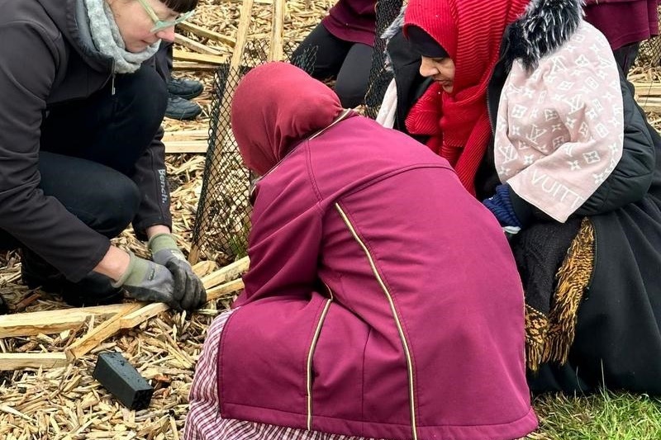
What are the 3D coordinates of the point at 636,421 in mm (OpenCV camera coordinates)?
(930, 612, 2498)

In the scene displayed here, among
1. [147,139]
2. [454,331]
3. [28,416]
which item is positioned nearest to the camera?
[454,331]

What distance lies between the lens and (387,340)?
1.80 m

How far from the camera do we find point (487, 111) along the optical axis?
2.60 metres

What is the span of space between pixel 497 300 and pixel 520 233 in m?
0.70

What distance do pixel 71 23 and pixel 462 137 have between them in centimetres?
125

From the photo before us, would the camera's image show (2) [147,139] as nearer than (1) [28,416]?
No

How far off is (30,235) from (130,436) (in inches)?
25.0

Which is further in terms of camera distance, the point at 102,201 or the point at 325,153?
the point at 102,201

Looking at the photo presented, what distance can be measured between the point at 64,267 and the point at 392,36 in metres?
1.32

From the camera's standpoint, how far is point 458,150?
9.02 feet

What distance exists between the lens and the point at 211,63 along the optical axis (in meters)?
5.09

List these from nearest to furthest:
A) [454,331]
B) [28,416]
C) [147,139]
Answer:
[454,331]
[28,416]
[147,139]

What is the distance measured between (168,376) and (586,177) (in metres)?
1.39

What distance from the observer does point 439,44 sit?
250cm

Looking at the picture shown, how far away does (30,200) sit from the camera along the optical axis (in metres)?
2.30

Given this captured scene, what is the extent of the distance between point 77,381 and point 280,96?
3.62 ft

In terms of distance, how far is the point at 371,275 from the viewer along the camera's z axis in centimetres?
186

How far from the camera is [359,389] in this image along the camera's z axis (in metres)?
1.82

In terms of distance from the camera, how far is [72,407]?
240 centimetres

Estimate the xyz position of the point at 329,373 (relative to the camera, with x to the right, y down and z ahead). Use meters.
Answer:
(0.00, 0.34, 1.82)

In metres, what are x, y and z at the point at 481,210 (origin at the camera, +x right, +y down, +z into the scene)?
(0.36, -0.02, 1.94)
